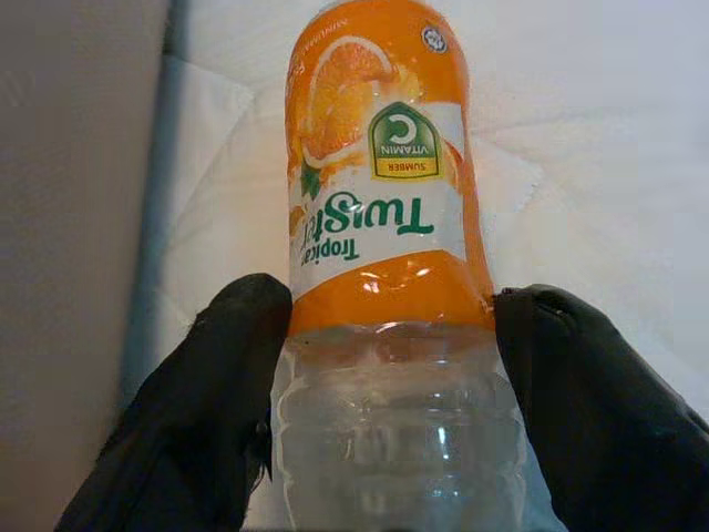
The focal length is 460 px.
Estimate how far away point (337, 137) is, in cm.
10.5
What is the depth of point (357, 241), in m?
0.097
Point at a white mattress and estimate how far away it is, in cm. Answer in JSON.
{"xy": [587, 89], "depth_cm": 14.8}
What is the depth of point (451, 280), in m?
0.096
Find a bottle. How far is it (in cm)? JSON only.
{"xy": [402, 435], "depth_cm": 9.1}
